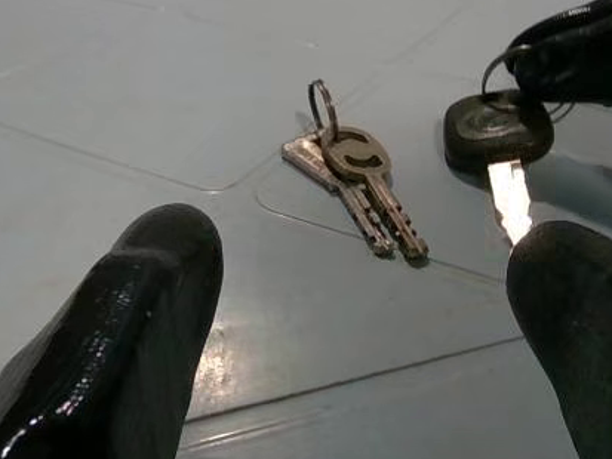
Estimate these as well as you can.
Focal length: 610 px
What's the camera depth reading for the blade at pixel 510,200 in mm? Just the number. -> 191
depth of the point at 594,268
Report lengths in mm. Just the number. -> 81
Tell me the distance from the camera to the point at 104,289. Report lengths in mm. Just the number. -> 71
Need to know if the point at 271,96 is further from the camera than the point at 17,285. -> Yes.
